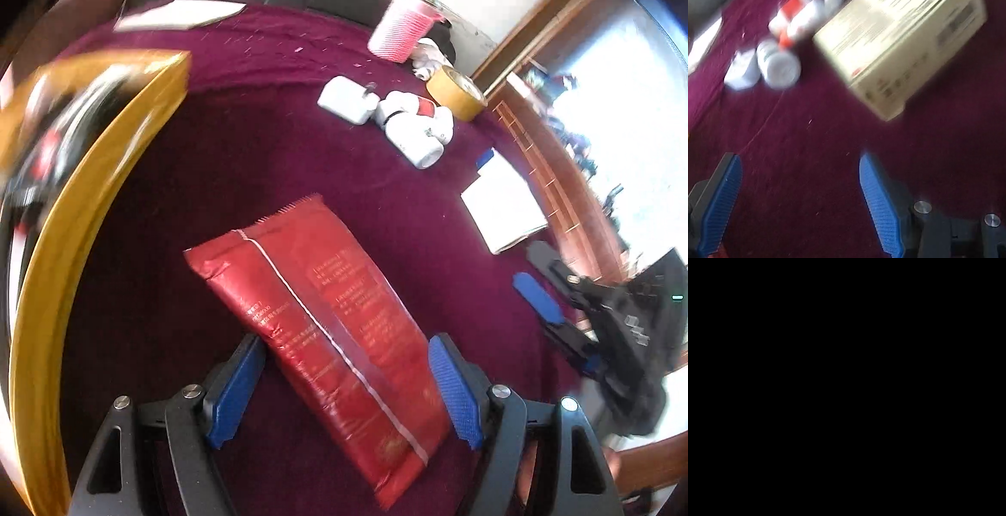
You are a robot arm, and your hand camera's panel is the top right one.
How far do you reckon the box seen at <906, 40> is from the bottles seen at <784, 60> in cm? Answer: 12.1 cm.
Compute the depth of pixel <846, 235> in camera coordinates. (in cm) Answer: 12.9 cm.
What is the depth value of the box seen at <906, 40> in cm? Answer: 11.2 cm.
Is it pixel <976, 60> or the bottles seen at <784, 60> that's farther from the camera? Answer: The bottles seen at <784, 60>.
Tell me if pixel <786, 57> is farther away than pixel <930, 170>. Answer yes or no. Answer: Yes.
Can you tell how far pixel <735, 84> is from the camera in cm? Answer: 26.1 cm.
